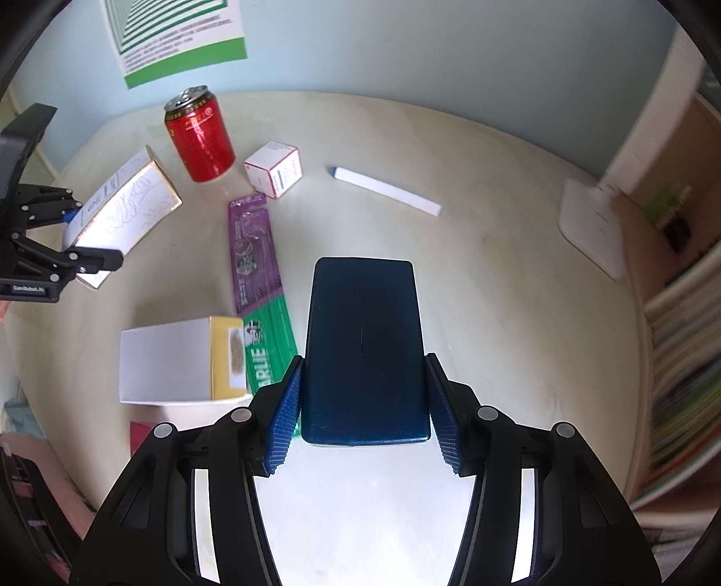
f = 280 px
Order the dark blue flat case and the small white carton by distance to the camera: which is closest? -> the dark blue flat case
Could you estimate how far the red drink can is from the camera? -> about 22.1 centimetres
What's the grasp width for the dark blue flat case? -> about 5.0 centimetres
Looking at this photo, is the blue cap or the purple-and-green toothbrush pack farther from where the picture was taken? -> the blue cap
